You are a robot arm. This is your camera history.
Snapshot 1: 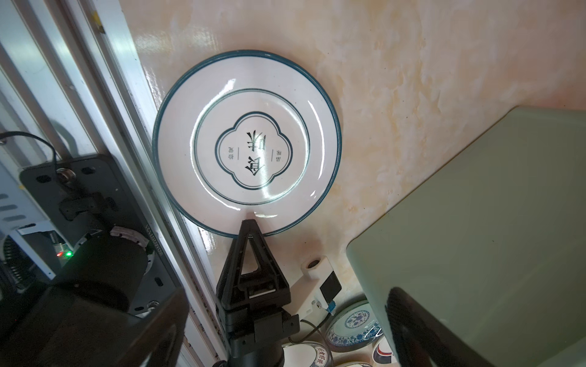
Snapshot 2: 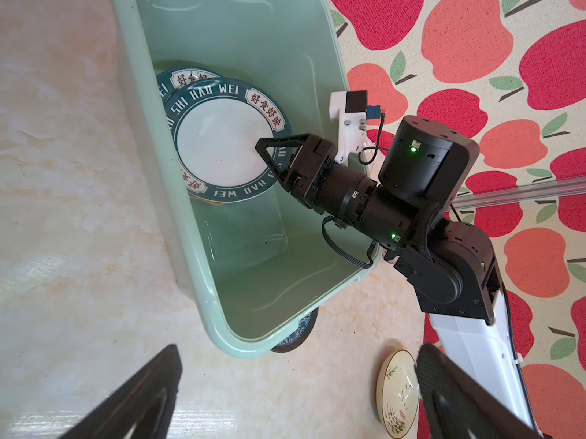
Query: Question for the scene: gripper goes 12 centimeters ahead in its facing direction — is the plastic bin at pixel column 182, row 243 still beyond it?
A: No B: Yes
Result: A
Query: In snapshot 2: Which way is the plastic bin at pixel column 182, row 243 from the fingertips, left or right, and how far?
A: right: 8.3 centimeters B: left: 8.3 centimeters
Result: B
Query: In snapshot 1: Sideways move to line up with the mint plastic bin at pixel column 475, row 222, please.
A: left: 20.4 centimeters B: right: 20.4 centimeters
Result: B
